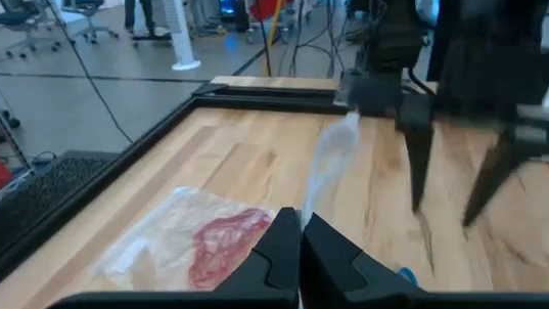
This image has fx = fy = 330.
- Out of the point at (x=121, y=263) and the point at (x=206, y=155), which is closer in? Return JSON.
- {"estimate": "point at (x=121, y=263)"}
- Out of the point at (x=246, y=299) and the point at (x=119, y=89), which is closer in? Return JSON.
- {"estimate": "point at (x=246, y=299)"}
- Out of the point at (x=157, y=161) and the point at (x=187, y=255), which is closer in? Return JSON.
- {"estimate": "point at (x=187, y=255)"}
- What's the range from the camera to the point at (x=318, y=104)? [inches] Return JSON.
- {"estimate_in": 24.5}
